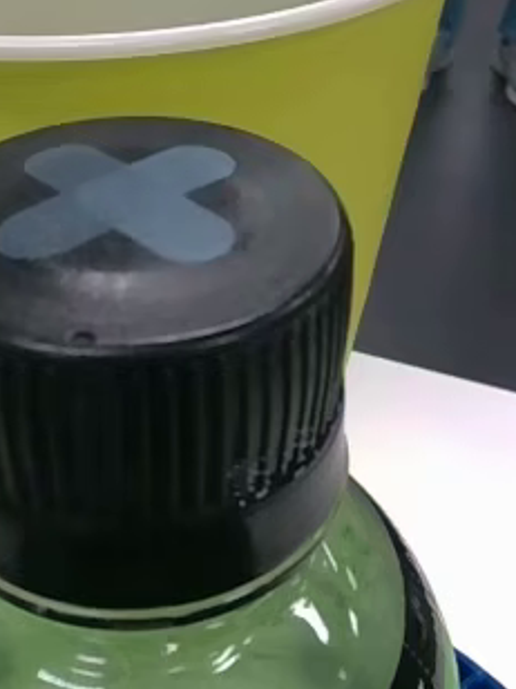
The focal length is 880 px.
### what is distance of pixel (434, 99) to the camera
221 centimetres

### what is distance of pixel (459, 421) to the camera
41 centimetres

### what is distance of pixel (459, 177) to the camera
195 centimetres

